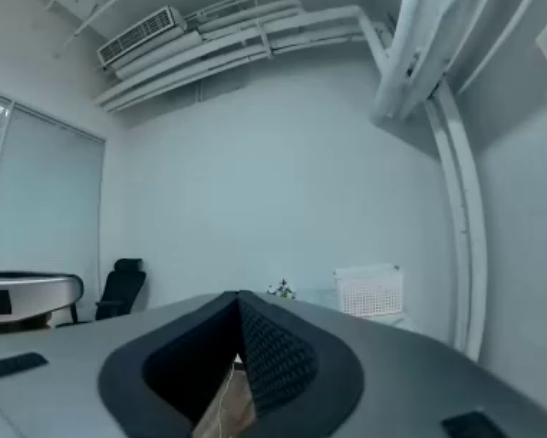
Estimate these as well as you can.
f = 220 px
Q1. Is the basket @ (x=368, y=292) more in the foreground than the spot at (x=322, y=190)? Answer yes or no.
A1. Yes

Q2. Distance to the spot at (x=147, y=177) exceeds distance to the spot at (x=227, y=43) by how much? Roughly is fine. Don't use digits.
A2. Sixty-seven centimetres

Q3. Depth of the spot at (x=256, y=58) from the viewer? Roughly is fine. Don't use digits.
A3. One hundred fifty-seven centimetres

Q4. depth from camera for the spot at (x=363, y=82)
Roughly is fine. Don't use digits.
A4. One hundred sixty-four centimetres

